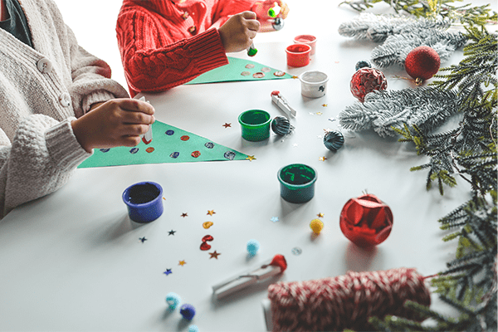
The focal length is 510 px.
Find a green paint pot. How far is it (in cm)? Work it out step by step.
Location: (297, 183)
Opposite edges: (293, 163), (301, 202)
Apparent span = √((301 − 293)² + (202 − 163)²) = 40 px
Actual span ≈ 4.5 cm
Depth = focal length × actual span / apparent span = 510 × 4.5 / 40 = 57.4 cm
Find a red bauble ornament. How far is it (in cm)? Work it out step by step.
Location: (366, 221)
Opposite edges: (342, 210), (390, 231)
Apparent span = √((390 − 342)² + (231 − 210)²) = 52 px
Actual span ≈ 5.2 cm
Depth = focal length × actual span / apparent span = 510 × 5.2 / 52 = 51.0 cm
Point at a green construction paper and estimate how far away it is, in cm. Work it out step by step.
Location: (163, 150)
Opposite edges: (78, 167), (246, 155)
Apparent span = √((246 − 78)² + (167 − 155)²) = 168 px
Actual span ≈ 22.0 cm
Depth = focal length × actual span / apparent span = 510 × 22.0 / 168 = 66.8 cm
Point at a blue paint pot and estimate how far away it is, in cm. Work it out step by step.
Location: (144, 201)
Opposite edges: (142, 182), (145, 222)
Apparent span = √((145 − 142)² + (222 − 182)²) = 40 px
Actual span ≈ 4.4 cm
Depth = focal length × actual span / apparent span = 510 × 4.4 / 40 = 56.1 cm
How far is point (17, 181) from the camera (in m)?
0.58
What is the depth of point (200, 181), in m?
0.62
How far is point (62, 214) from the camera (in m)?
0.59
